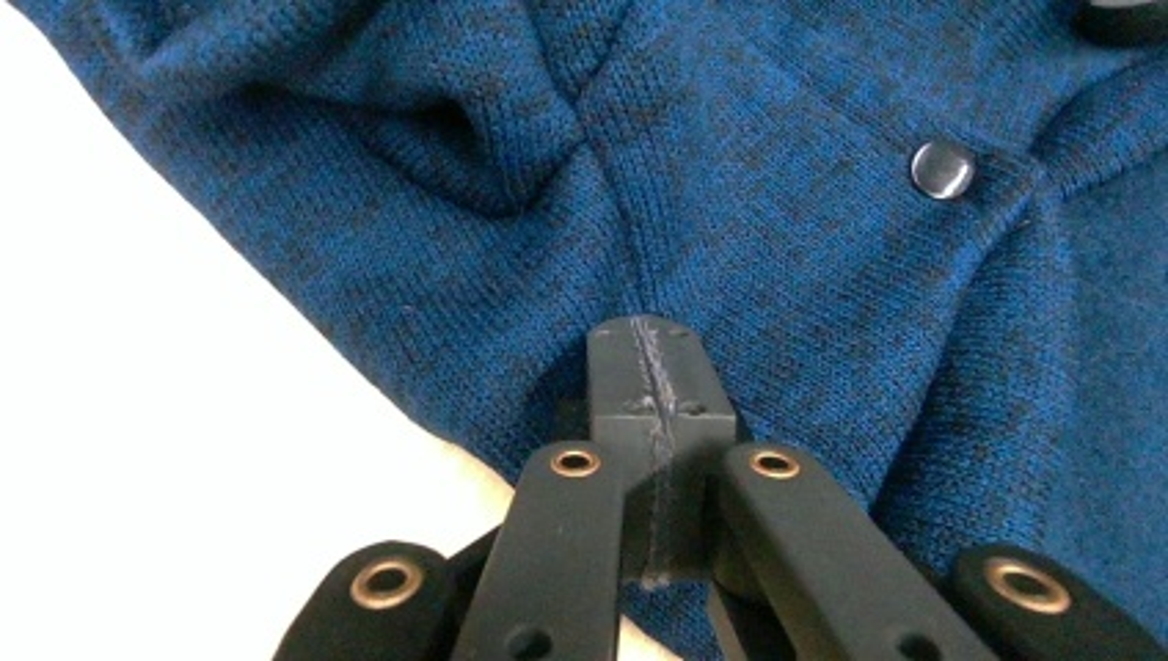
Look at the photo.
Let's figure out how wide the dark button at pixel (943, 158) is. My estimate is 0.5 inches.
